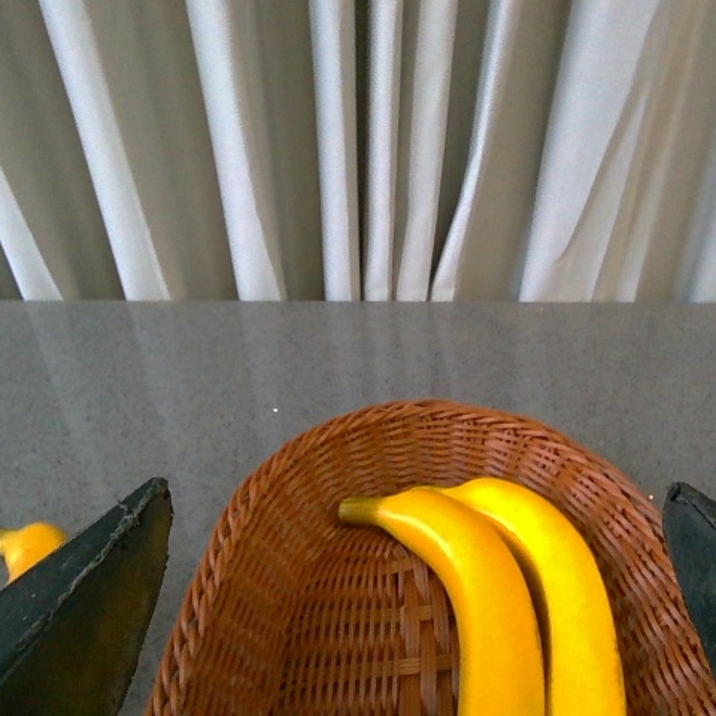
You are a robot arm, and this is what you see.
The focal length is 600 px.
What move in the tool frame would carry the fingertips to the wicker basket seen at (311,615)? Left 40 mm, down 212 mm and forward 136 mm
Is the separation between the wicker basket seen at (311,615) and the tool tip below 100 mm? No
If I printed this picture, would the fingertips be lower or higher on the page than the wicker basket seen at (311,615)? Higher
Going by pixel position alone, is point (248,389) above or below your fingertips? Above
